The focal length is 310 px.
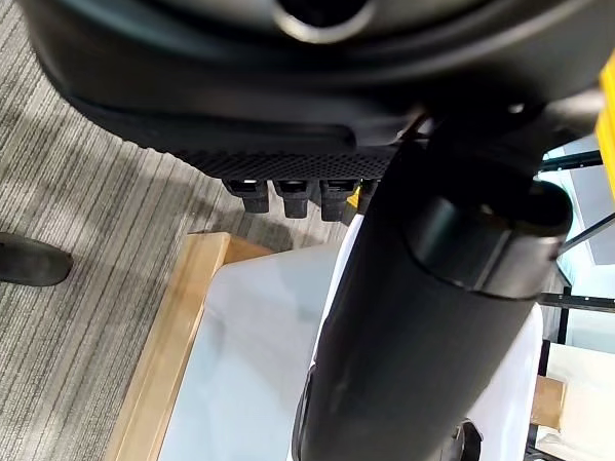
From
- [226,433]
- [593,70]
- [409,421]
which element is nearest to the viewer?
[593,70]

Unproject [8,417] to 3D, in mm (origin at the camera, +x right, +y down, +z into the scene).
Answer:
(-426, 267, 442)

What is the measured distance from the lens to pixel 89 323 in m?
0.493

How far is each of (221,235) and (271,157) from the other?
389 mm

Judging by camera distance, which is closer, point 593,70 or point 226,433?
point 593,70

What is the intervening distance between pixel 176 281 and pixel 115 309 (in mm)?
97

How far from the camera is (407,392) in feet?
0.210

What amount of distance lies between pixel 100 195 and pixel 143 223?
0.071m

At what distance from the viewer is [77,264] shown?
48.4 centimetres

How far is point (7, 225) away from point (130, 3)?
562mm

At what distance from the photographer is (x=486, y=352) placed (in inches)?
2.33

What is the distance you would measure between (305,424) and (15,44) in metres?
0.621

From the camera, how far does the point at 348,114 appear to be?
0.053 metres

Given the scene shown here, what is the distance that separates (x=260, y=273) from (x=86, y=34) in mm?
313

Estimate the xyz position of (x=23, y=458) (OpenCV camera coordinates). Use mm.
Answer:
(-415, 333, 448)

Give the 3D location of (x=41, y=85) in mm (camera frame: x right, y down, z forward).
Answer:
(-376, -205, 457)

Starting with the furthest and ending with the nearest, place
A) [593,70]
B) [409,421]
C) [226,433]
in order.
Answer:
[226,433]
[409,421]
[593,70]

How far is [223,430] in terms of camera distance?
281 mm

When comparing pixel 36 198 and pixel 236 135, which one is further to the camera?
pixel 36 198

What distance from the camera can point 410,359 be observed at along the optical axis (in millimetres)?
61

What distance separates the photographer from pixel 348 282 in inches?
2.69

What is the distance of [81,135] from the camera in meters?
0.482

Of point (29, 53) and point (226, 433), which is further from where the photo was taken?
point (29, 53)
